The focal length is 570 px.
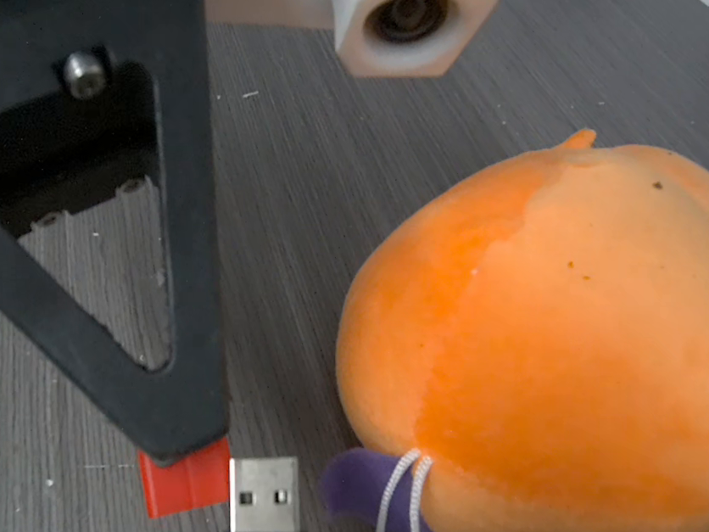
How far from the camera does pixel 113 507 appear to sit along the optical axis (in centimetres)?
16.9

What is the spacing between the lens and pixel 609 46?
0.444 metres

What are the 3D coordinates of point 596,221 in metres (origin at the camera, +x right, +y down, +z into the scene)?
(0.058, -0.009, 0.152)

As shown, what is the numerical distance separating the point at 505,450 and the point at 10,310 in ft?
0.351

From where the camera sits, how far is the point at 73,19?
91 mm

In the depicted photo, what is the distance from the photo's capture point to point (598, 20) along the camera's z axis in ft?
1.525

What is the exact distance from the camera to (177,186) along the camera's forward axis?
0.321 feet

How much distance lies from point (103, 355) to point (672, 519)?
12.7cm

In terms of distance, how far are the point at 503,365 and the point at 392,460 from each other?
0.038 meters

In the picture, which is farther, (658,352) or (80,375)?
(658,352)

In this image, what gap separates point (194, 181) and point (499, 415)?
84mm

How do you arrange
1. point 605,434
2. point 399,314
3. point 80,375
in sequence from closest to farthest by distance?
point 80,375
point 605,434
point 399,314

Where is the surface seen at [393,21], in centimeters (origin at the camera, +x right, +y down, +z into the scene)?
(0.8, -5.3, 14.4)

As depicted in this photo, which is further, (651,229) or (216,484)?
(651,229)

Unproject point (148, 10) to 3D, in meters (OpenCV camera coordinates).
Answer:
(-0.035, -0.039, 0.096)

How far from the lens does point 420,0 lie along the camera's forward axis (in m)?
0.140

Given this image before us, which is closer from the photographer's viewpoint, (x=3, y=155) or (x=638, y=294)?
(x=3, y=155)

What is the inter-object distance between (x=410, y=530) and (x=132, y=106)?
0.393 ft

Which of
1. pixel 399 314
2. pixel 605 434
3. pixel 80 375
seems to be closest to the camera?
pixel 80 375

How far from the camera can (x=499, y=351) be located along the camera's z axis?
13.6 cm

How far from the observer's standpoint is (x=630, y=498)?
0.130 metres

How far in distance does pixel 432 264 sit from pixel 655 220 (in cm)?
5.5

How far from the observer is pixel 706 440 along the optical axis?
0.129m
